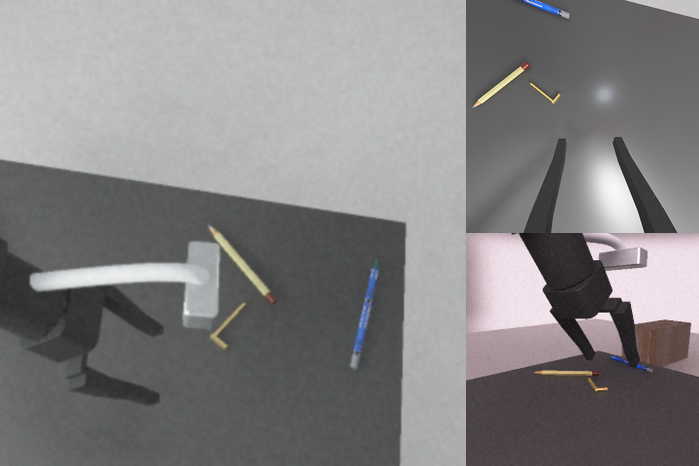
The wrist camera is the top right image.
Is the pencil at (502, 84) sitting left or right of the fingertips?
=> left
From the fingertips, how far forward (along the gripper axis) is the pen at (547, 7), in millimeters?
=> 189 mm
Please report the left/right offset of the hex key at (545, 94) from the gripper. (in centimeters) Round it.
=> left: 8 cm
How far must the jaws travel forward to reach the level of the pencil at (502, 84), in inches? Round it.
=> 4 in
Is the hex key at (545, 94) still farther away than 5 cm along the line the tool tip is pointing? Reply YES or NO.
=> YES
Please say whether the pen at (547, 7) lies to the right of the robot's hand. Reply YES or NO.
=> NO
